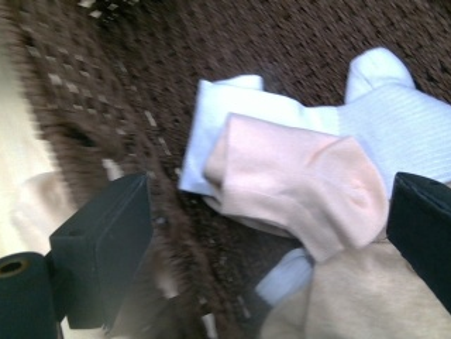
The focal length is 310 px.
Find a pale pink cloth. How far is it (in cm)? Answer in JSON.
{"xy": [293, 177], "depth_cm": 16.8}
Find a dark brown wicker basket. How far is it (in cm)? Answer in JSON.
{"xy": [214, 44], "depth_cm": 24.1}
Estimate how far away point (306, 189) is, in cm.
16.4
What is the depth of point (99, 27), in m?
0.251
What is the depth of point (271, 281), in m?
0.189
